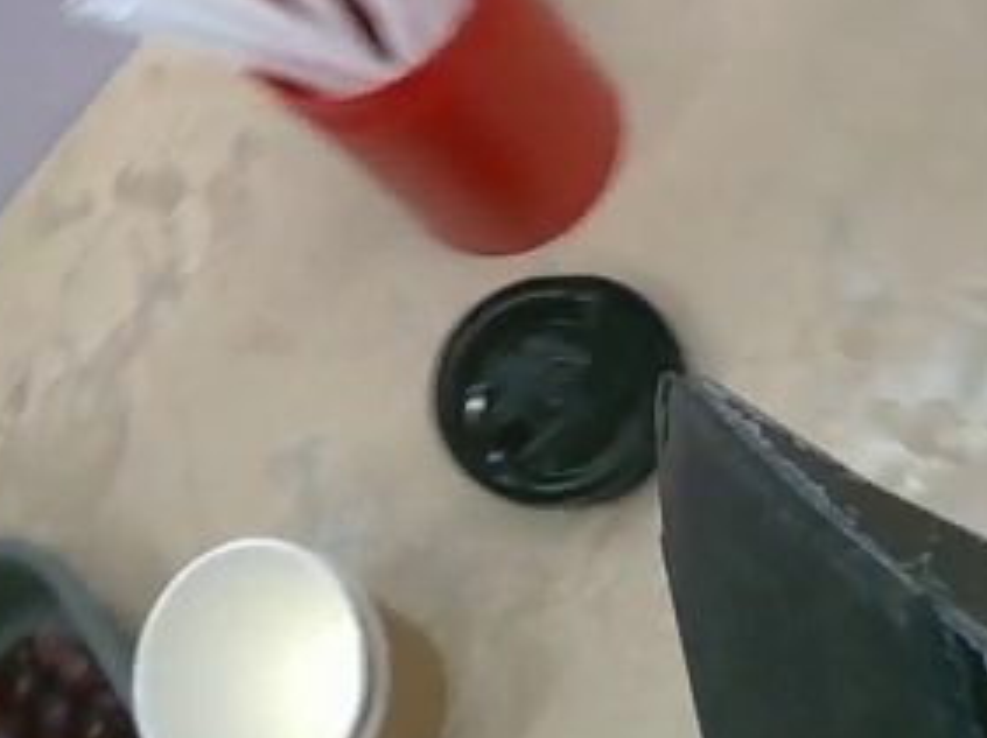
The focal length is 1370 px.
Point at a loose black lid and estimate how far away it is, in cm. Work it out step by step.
Location: (558, 386)
Endpoints: (558, 278), (558, 505)
Size in the image = 505 − 278 = 227 px
Actual size ≈ 8.7 cm
Depth = focal length × actual size / size in the image = 1370 × 8.7 / 227 = 52.5 cm
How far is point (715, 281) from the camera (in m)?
0.542
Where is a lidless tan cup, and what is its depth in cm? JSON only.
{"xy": [260, 676], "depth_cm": 44.9}
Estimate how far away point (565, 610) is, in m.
0.516
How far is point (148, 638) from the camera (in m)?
0.471
